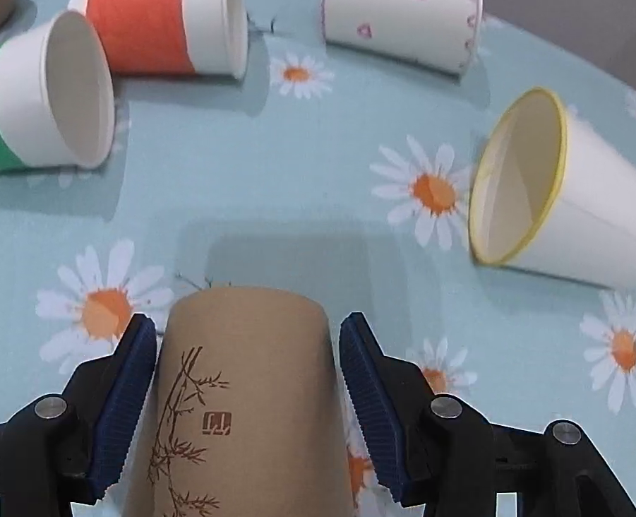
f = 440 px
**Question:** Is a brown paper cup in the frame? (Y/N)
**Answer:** Y

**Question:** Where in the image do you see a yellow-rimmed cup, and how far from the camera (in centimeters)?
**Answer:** (574, 198), 14.0 cm

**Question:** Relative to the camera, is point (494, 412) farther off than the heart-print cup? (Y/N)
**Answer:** N

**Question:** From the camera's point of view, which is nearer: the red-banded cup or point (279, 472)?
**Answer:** Point (279, 472)

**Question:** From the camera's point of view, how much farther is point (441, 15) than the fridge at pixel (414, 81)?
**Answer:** No fridge visible

